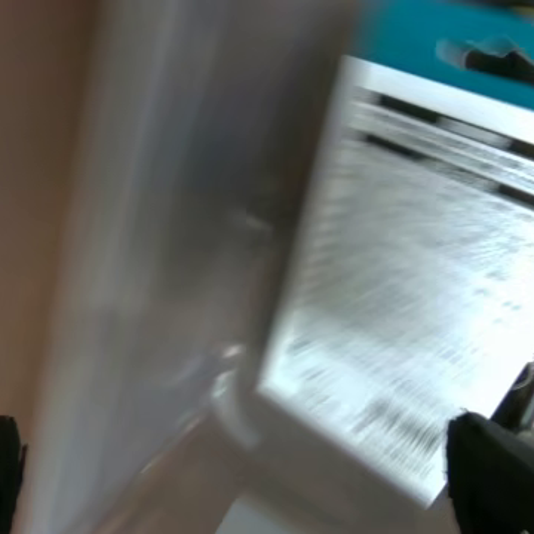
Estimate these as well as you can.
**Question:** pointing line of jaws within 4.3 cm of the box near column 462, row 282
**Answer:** no

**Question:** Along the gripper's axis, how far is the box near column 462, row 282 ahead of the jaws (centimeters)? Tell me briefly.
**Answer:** The box near column 462, row 282 is 4.8 cm ahead.

